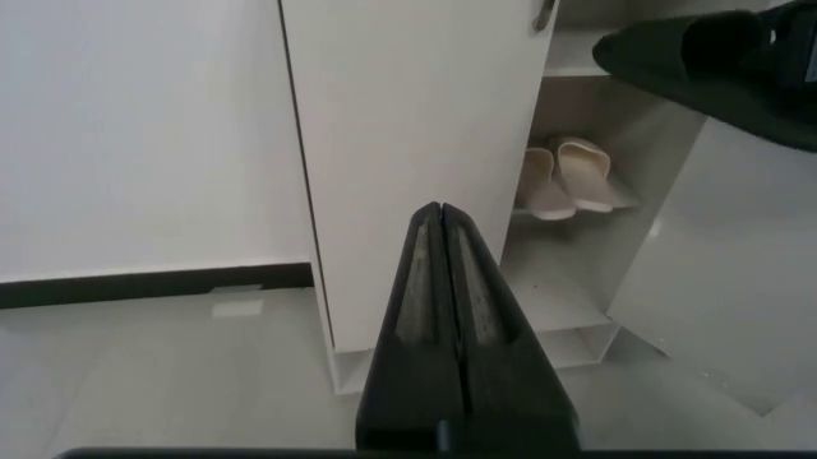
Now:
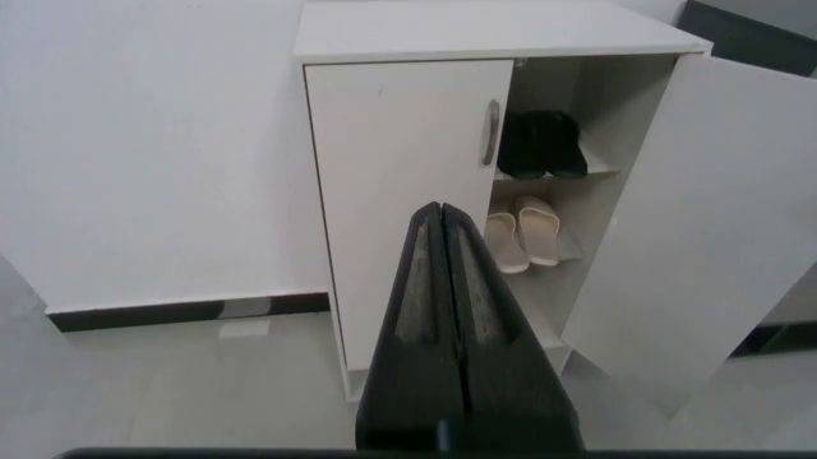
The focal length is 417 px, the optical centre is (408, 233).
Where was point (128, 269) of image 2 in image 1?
[66, 228]
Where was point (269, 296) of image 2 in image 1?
[244, 266]
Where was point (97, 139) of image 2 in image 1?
[6, 39]
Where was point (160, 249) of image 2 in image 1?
[105, 201]
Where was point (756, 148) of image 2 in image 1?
out of view
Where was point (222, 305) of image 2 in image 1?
[187, 277]
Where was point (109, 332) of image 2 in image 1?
[48, 309]
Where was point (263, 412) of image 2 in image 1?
[230, 407]
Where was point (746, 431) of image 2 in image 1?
out of view
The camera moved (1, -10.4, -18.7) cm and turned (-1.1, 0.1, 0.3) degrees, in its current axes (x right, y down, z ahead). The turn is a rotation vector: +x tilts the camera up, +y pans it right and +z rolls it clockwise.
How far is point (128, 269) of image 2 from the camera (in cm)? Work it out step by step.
Match in image 1: (66, 228)
Lens distortion: small
With the camera's turn undone = (66, 228) rotated by (1.1, -0.1, -0.3) degrees = (65, 222)
Disparity in x = 65 − 128 = -63 px
Pixels from centre = 65 − 408 = -343 px
Depth = (focal length × move right − pixels from centre × move ahead) ÷ disparity = (417 × 1 − (-343) × (-18.7)) ÷ (-63) = (417 − 6414.1) ÷ (-63) = -5997.1 ÷ (-63) = 95.2 cm
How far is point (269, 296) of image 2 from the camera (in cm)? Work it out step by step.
Match in image 1: (244, 266)
Lens distortion: small
With the camera's turn undone = (244, 266) rotated by (1.1, -0.1, -0.3) degrees = (244, 259)
Disparity in y = 259 − 296 = -37 px
Pixels from centre = 259 − 233 = 26 px
Depth = (focal length × move down − pixels from centre × move ahead) ÷ disparity = (417 × (-10.4) − 26 × (-18.7)) ÷ (-37) = (-4336.8 − (-486.2)) ÷ (-37) = -3850.6 ÷ (-37) = 104.1 cm
